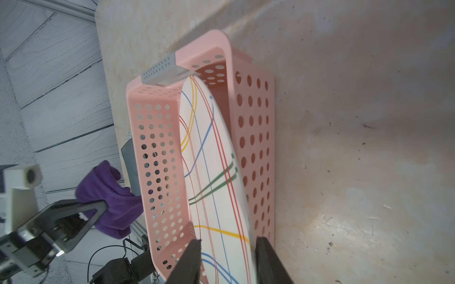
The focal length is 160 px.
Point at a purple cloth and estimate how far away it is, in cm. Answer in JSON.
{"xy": [98, 186], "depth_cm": 25.3}
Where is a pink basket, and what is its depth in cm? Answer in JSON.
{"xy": [240, 85], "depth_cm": 11.2}
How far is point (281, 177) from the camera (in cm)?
18.1
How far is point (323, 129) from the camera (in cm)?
14.6
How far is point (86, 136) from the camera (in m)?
0.59
